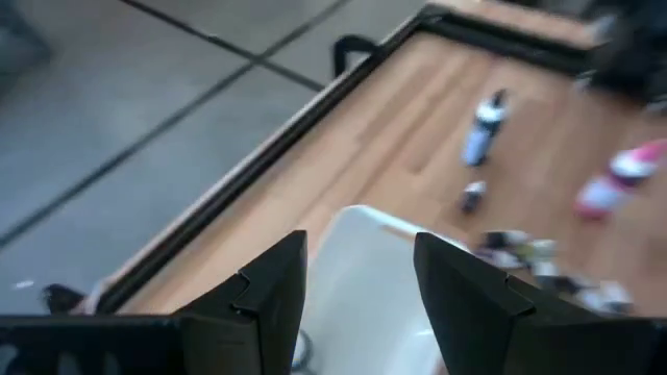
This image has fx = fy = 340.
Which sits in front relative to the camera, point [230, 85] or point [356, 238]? point [356, 238]
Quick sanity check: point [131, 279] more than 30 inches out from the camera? No
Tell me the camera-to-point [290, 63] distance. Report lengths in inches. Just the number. 87.1
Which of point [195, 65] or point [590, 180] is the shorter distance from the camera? point [590, 180]
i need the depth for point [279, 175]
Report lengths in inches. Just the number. 19.3
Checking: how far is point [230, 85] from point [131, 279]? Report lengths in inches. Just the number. 75.4
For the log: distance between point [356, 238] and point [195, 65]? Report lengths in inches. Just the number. 90.3
